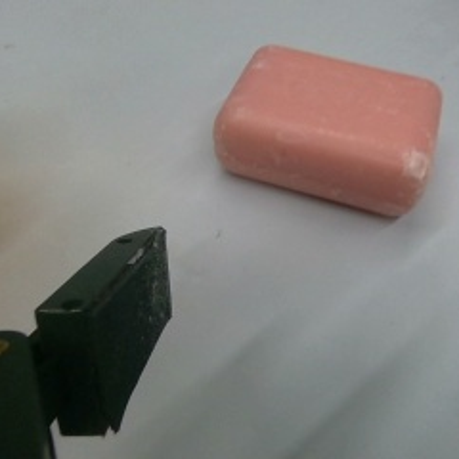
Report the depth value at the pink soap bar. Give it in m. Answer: 0.141 metres
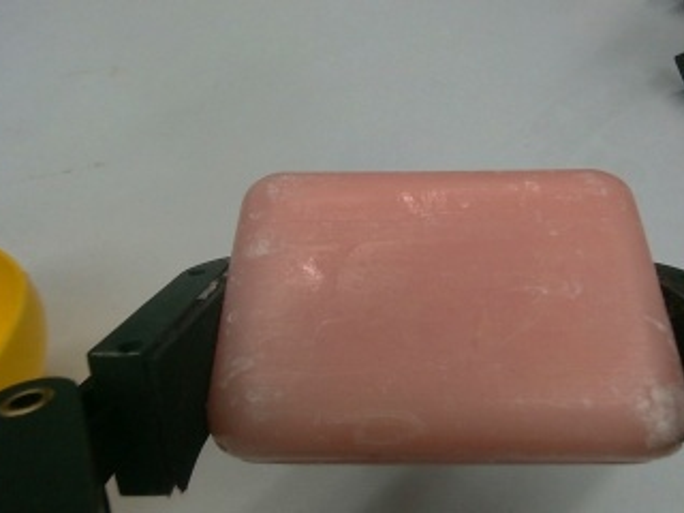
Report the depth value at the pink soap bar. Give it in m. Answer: 0.072 metres
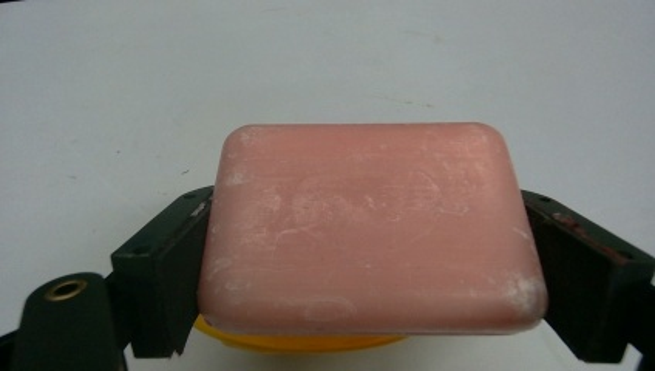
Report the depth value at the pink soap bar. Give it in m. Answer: 0.073 metres
